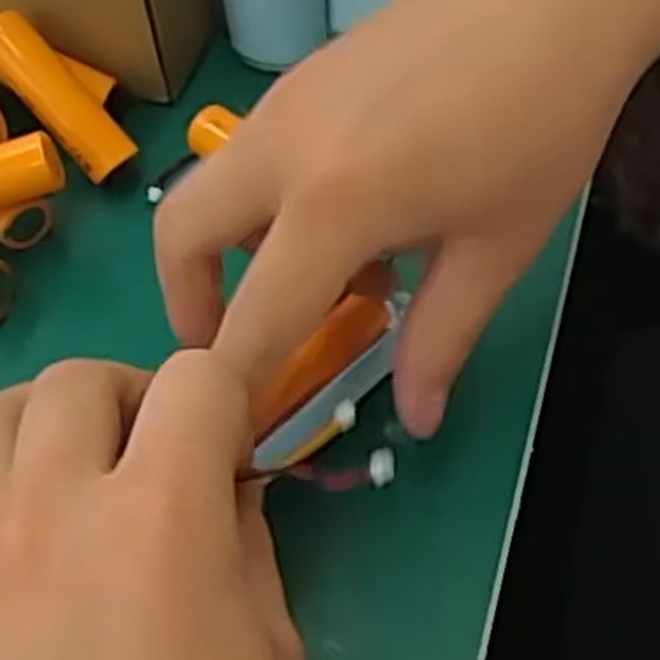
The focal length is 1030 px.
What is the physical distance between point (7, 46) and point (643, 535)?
0.38 metres

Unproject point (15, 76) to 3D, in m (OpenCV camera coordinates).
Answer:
(-0.119, -0.096, 0.393)

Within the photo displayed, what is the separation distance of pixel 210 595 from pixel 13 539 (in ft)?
0.14

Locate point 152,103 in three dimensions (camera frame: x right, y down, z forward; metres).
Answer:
(-0.074, -0.095, 0.432)

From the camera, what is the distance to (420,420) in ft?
0.99

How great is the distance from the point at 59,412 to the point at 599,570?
1.195 feet

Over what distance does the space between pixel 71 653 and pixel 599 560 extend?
0.38 metres

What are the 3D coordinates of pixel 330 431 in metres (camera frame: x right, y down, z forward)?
(0.001, 0.027, 0.275)

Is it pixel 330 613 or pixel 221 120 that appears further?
pixel 221 120

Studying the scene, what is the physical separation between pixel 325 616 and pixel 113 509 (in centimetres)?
11.1

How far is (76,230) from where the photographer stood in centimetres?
39.8

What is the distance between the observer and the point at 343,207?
0.25 m

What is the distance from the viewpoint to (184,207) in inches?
11.07

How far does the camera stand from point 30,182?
1.182 ft

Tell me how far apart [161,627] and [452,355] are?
0.401 feet

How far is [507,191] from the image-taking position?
0.26 metres

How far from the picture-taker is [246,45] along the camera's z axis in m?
0.43

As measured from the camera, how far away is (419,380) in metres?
0.30

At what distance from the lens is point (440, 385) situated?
299 millimetres
